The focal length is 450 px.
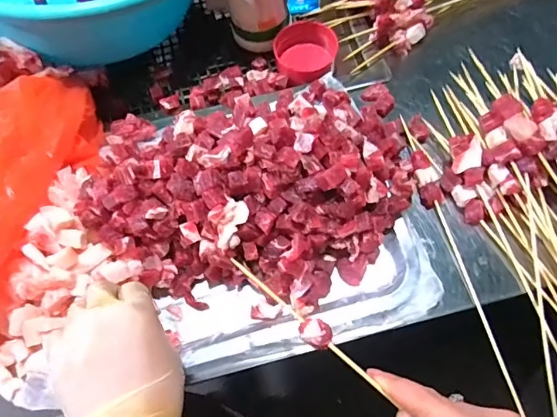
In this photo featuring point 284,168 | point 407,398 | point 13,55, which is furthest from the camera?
point 13,55

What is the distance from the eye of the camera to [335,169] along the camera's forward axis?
1.070 feet

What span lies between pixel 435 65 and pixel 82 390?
41.4 centimetres

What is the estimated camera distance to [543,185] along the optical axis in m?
0.37

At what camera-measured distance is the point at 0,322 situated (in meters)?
0.35

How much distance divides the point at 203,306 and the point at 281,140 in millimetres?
149

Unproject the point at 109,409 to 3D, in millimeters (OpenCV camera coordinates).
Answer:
(-98, 117, 261)

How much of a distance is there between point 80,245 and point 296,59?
0.959ft

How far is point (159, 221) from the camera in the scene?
333mm

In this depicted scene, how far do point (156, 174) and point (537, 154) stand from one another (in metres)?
0.29

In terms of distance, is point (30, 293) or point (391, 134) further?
point (391, 134)

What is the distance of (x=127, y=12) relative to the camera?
431 mm

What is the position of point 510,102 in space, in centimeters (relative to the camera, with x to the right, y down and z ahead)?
(18.2, -8.3, 35.1)

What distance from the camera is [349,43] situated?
1.595ft

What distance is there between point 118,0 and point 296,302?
32.0cm

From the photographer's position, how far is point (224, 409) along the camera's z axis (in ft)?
2.42

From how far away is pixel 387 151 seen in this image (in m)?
0.39

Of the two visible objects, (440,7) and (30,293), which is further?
(440,7)

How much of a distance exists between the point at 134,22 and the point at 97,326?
0.31 m

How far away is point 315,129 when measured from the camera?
0.34 meters

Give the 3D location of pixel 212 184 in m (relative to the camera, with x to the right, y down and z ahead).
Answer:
(-0.047, -0.017, 0.322)

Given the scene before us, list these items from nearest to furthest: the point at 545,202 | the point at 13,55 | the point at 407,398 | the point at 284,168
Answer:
the point at 407,398 < the point at 284,168 < the point at 545,202 < the point at 13,55
